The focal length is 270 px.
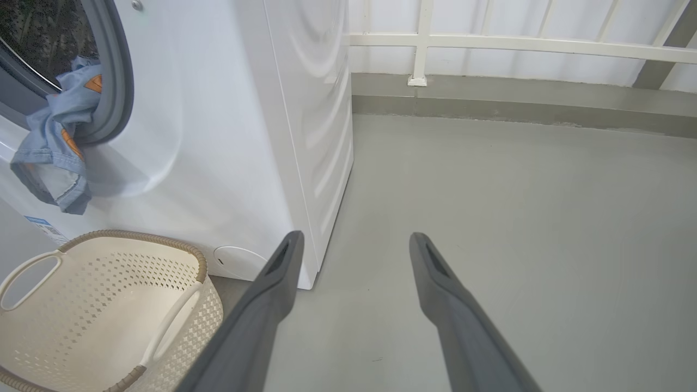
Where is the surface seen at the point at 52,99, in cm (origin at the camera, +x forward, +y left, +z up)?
(25.5, 30.1, 9.8)

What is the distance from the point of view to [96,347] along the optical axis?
15.25 inches

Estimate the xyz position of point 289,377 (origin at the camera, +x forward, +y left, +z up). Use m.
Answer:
(0.349, 0.076, -0.242)

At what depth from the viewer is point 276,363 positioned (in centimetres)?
36.2

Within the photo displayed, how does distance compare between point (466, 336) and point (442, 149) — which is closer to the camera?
point (466, 336)

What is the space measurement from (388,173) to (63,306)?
0.626 metres

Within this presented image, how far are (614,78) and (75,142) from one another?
1.347m

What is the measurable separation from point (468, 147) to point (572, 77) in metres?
0.520

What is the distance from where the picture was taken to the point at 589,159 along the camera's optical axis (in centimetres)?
63.7

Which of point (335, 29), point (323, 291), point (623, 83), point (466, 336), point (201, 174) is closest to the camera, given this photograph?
point (466, 336)

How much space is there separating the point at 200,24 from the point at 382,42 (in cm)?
69.1

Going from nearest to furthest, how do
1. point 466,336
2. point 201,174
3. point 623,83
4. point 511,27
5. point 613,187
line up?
point 466,336 < point 201,174 < point 613,187 < point 511,27 < point 623,83

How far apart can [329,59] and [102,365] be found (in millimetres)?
552

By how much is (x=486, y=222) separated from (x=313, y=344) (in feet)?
1.254

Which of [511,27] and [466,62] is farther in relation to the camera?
[466,62]

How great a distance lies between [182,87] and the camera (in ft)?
0.725

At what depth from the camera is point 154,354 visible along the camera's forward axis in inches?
10.72

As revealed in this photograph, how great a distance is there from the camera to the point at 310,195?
36.5 centimetres

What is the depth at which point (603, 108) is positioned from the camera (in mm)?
712

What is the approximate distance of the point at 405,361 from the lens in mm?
354

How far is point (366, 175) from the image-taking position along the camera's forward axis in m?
0.644

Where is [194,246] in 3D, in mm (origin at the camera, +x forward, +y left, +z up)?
(385, 222, -75)

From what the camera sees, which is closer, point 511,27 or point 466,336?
point 466,336
